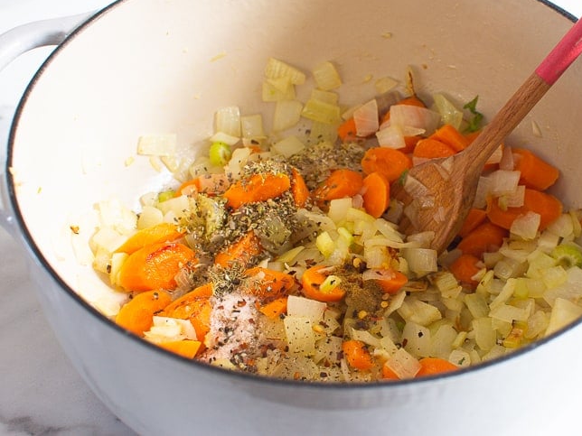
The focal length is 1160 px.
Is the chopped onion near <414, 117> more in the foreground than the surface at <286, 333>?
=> no
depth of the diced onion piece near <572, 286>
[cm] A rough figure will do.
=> 45 cm
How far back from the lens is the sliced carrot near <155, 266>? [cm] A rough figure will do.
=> 46 cm
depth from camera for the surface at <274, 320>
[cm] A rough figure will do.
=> 44 cm
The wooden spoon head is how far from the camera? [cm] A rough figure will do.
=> 48 cm
